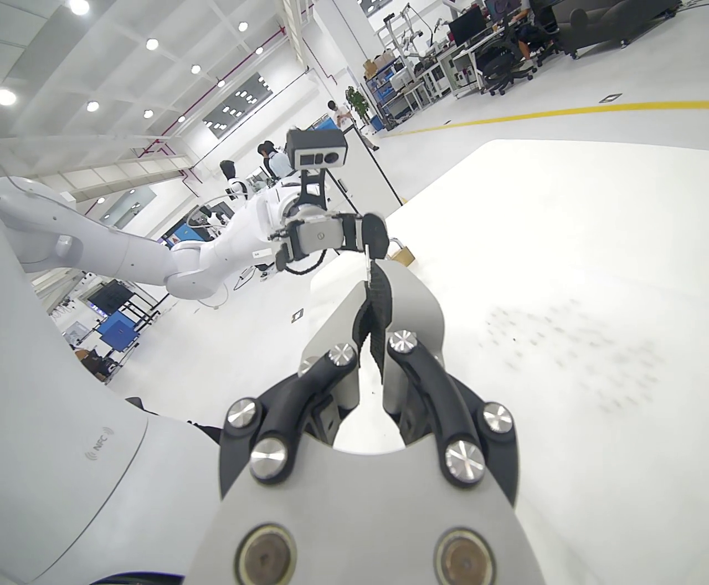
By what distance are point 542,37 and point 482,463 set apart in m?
5.239

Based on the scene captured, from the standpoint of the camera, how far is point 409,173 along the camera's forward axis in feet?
11.459

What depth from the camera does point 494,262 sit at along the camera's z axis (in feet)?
1.149

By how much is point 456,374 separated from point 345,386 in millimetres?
221

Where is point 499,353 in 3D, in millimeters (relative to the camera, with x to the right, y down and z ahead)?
(136, 70, 255)

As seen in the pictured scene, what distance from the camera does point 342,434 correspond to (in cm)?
31.1

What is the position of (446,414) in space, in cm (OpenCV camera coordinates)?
(2.2, 3.4, 6.7)

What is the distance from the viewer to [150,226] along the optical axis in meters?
5.776

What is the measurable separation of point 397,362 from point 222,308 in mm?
4794

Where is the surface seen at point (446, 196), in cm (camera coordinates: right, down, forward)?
(19.6, -19.2, 59.8)

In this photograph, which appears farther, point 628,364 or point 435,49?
point 435,49

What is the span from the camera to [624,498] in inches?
5.45

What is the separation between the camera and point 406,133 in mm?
5136

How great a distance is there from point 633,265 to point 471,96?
5.667 meters

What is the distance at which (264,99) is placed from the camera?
5941 millimetres

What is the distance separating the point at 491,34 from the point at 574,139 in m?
3.378

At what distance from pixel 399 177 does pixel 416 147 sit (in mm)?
1061

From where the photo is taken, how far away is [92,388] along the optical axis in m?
0.302

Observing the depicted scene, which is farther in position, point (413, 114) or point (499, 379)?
point (413, 114)

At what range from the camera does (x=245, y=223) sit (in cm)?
46.9

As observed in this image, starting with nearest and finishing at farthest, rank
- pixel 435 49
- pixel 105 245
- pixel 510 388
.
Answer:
pixel 510 388
pixel 105 245
pixel 435 49

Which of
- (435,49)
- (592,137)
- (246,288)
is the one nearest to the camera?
(592,137)

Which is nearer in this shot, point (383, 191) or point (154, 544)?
point (154, 544)
